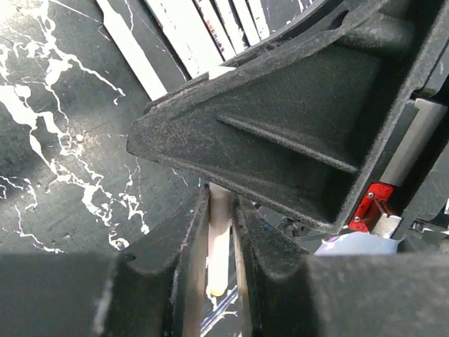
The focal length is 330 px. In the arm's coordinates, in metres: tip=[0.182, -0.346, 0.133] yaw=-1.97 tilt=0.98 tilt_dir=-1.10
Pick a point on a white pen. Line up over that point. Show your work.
White pen: pixel (118, 28)
Going straight down, the gripper lands at: (219, 197)
Gap right in the picture ~ 0.012 m (measured parallel to the ground, though from here the point appears left of the landing spot)
Gap up in the picture ~ 0.088 m
Picture right, in the arm's axes = (cos(yaw), sin(yaw)) = (cos(-1.97), sin(-1.97)) = (-0.389, -0.921)
Picture up, in the arm's axes = (-sin(yaw), cos(yaw)) = (0.921, -0.389)
Move = gap right * picture right + gap up * picture up = 0.012 * (-0.389, -0.921) + 0.088 * (0.921, -0.389) = (0.076, -0.045) m
New position = tip + move = (0.182, -0.346) + (0.076, -0.045) = (0.258, -0.391) m
Distance to move = sqrt(0.076**2 + (-0.045)**2) = 0.088 m
Lined up to begin with (within 0.02 m)? 0.088 >= 0.02, so no
